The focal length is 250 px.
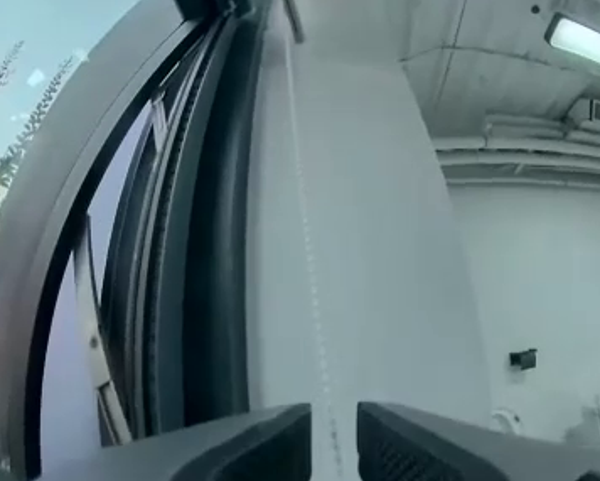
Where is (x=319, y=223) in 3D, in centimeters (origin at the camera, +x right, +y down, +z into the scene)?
(2.0, -1.8, 27.1)

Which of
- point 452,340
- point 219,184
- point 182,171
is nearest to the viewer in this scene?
point 452,340

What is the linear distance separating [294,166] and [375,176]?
97 millimetres

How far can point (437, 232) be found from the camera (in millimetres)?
238

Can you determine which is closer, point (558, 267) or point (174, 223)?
point (174, 223)

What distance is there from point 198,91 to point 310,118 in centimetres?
14.5

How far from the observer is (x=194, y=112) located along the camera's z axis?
26.6 centimetres

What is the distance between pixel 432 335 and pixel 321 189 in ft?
0.630

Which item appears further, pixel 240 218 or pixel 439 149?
pixel 439 149

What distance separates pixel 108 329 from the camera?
0.757 feet

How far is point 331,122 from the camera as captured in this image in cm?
32.6

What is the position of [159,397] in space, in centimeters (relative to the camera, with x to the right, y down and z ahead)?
(-10.6, 10.9, 15.3)

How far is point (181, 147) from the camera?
240mm

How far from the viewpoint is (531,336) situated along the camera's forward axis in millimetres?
1322

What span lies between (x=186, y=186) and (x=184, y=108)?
106mm

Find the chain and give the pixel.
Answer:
[314, 289]

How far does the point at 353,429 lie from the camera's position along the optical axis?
7.26 inches

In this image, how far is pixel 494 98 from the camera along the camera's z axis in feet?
4.924
